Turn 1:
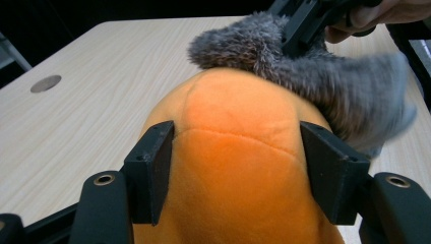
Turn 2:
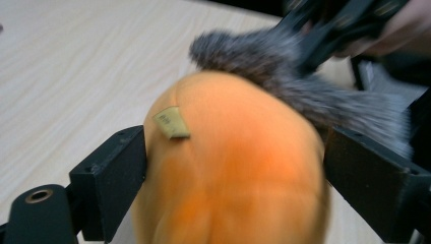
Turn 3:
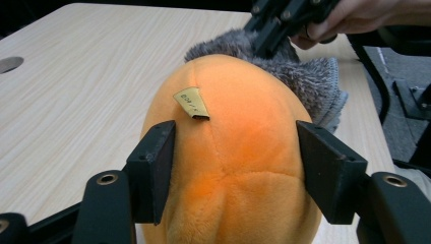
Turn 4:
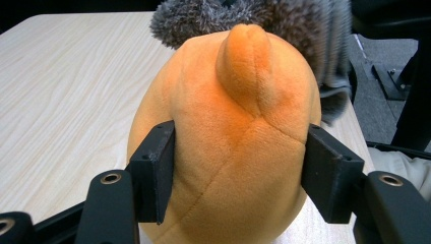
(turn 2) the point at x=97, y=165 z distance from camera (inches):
2.7
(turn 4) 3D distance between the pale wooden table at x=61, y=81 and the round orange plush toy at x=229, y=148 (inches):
12.7
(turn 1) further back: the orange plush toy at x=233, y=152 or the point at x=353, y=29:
point at x=353, y=29
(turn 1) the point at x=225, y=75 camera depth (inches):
3.9
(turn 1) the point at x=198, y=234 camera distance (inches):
2.9
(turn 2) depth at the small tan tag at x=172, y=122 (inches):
3.9
